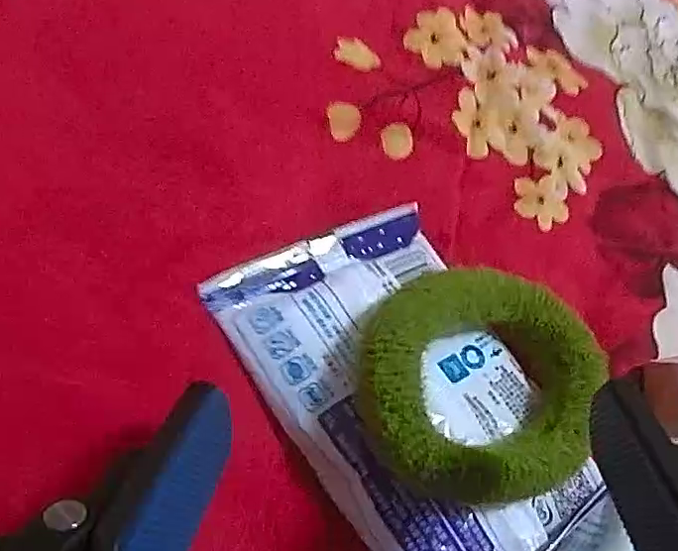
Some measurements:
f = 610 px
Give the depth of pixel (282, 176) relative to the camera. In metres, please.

0.189 m.

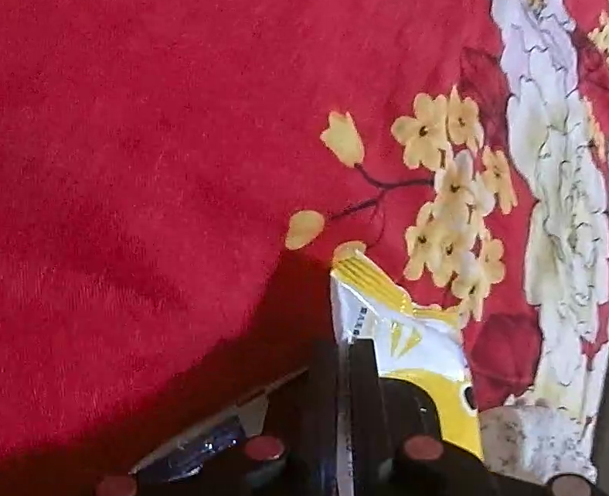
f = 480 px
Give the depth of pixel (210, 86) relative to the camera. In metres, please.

0.108 m.

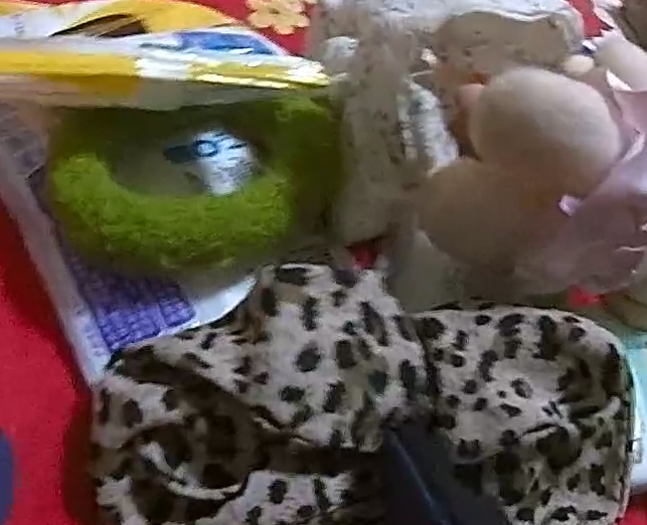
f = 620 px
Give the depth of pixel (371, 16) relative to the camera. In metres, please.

0.124 m.

